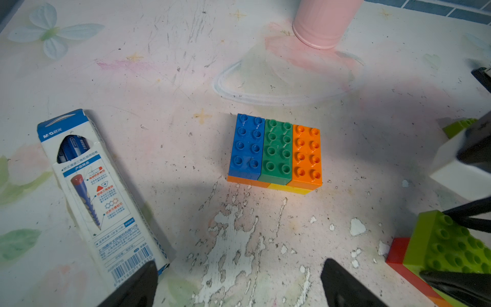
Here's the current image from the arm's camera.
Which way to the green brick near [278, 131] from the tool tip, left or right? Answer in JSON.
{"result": "right"}
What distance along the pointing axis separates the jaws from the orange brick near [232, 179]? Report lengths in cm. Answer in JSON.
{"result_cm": 10.6}
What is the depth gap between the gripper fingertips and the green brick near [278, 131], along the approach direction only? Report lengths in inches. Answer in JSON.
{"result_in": 4.9}
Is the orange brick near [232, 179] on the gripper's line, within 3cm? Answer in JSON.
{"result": true}
